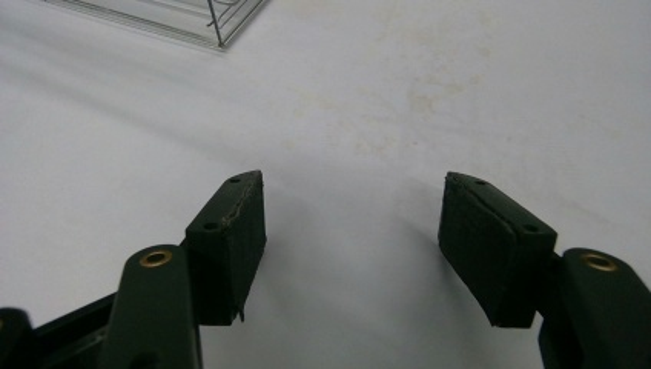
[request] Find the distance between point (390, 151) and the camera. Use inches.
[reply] 5.6
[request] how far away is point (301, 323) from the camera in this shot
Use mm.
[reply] 106
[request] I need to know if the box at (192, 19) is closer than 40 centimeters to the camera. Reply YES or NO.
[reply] YES.
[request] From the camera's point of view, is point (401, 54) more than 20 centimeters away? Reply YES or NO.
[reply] NO.
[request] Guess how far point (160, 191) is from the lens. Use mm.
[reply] 129
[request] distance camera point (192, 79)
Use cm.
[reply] 16.0
